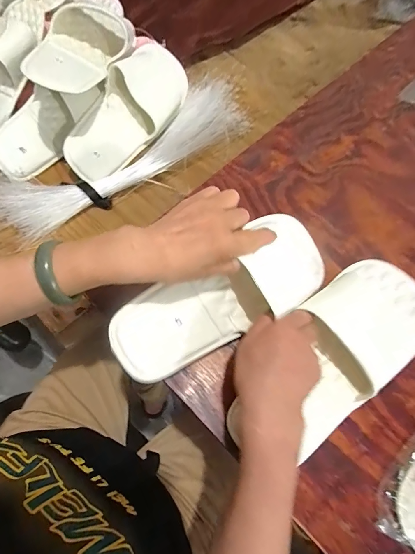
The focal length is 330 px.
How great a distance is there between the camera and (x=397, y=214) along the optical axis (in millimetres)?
497

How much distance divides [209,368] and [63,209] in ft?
1.039

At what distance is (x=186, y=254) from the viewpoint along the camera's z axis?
11.75 inches

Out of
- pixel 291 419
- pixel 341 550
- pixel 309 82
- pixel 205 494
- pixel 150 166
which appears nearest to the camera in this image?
pixel 291 419

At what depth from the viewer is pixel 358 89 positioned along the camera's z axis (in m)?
0.598

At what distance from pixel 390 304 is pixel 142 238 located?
0.954 ft

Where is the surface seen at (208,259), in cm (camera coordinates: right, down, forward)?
(-0.3, -1.2, 30.7)

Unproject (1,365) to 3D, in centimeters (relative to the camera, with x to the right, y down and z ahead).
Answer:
(-67.4, 29.2, 93.6)

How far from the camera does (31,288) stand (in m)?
0.290

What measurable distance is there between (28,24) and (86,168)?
237 millimetres

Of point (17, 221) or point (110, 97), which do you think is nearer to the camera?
point (17, 221)

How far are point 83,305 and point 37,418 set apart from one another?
201 millimetres

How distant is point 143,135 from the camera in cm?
56.8

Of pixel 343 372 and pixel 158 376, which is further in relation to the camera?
pixel 343 372

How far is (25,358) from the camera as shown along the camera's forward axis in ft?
3.092

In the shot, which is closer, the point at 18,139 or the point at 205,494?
the point at 205,494

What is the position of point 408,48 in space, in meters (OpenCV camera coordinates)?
(0.316, -0.361, 0.652)

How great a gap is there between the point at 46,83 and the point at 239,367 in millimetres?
426

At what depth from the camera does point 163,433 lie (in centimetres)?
50.8

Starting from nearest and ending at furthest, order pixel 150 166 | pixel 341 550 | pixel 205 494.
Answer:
pixel 341 550 < pixel 205 494 < pixel 150 166

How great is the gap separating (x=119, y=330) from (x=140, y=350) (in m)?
0.032

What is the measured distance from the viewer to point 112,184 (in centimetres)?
50.6

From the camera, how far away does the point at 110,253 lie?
282 mm
